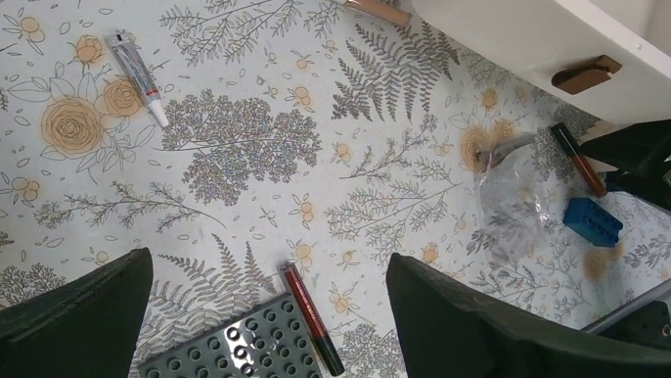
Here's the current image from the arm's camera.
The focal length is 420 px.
Q: Should the jaws be shifted right to match up with the small brown drawer handle?
[A] Yes
[B] No
A: [A] Yes
Q: fingertips to the small brown drawer handle, forward component along the tool axis only?
[A] 187 mm
[B] 100 mm
[C] 29 mm
[D] 53 mm
A: [A] 187 mm
